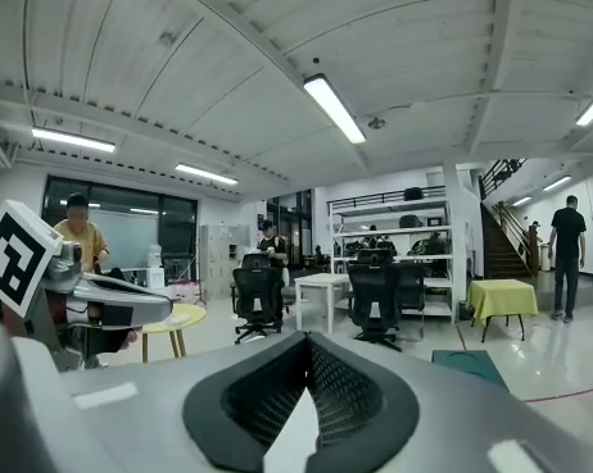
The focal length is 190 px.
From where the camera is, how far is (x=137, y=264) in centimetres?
379.7

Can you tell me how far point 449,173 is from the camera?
264.1cm

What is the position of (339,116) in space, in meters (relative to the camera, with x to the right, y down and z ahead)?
(0.430, -1.254, 1.794)

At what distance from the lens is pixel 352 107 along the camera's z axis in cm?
208.3

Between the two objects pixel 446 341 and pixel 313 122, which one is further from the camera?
pixel 313 122

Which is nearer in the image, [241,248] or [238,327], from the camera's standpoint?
[238,327]

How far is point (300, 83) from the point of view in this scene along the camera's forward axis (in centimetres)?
161.2

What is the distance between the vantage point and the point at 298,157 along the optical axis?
3456 mm

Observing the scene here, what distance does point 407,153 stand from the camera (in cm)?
305.9

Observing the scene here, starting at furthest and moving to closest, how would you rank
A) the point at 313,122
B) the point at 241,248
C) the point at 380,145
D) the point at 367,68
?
the point at 241,248 → the point at 380,145 → the point at 313,122 → the point at 367,68

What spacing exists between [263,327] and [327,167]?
3.237 metres

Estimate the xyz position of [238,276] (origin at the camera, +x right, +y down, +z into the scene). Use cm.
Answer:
(-65.1, 43.9, 209.2)

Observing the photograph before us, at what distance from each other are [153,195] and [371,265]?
201.32 inches

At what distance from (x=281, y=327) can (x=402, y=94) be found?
3.421 m

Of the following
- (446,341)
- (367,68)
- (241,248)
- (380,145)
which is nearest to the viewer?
(367,68)

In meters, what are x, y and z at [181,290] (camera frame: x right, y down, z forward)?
(-2.533, 1.167, 3.870)

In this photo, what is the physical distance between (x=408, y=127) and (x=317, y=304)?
11.718 feet

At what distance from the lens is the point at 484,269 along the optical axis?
12.174 feet

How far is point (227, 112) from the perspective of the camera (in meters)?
2.152

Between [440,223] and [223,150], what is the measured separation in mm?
3731

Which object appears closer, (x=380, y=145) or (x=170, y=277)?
(x=380, y=145)

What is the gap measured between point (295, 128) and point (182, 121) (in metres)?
1.562

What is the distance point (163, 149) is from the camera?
2857 millimetres
